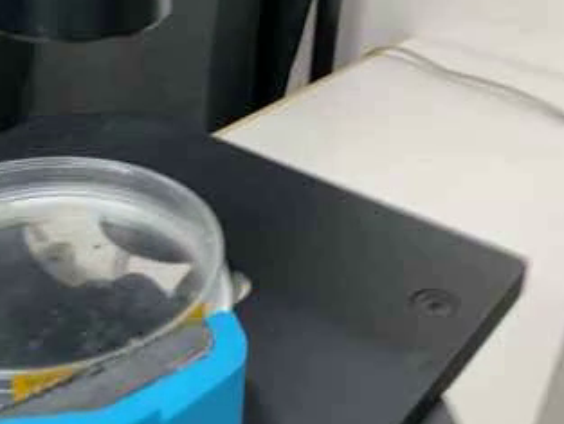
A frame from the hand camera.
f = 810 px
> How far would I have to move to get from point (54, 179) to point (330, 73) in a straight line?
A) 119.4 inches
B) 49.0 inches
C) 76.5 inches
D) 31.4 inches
D)
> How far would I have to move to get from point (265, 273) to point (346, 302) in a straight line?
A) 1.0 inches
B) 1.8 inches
A)
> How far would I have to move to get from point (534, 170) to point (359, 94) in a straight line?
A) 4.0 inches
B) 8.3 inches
B)
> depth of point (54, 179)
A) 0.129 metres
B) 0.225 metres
B)
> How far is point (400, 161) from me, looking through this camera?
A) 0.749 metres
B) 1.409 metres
A)
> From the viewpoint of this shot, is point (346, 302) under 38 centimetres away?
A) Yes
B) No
A)
